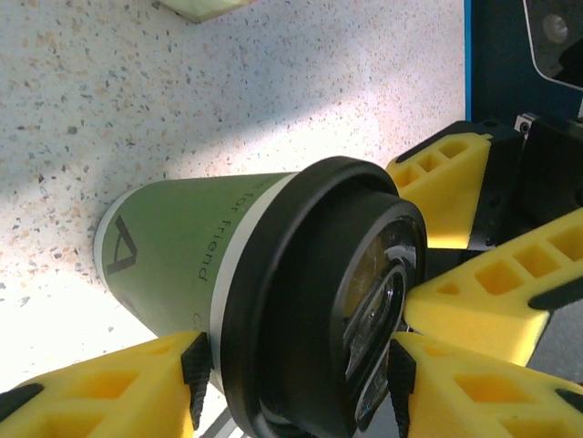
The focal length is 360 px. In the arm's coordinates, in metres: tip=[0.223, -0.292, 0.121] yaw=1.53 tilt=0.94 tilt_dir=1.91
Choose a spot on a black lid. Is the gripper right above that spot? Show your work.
Black lid: at (301, 301)
Spot straight below the gripper: (296, 348)
Offset right in the image ~ -0.006 m
Offset up in the image ~ 0.016 m
Image right, in the arm's axes = (cos(yaw), sin(yaw)) = (cos(1.53), sin(1.53)) = (0.041, 0.999)
Image up, in the arm's axes = (-sin(yaw), cos(yaw)) = (-0.999, 0.041)
Move = offset right * image right + offset up * image up = -0.006 * (0.041, 0.999) + 0.016 * (-0.999, 0.041) = (-0.016, -0.005) m
Goal = tip + move = (0.223, -0.292) + (-0.016, -0.005) = (0.207, -0.297) m
Distance to move = sqrt((-0.016)**2 + (-0.005)**2) = 0.017 m
Lined up (within 0.02 m)? 0.017 < 0.02, so yes
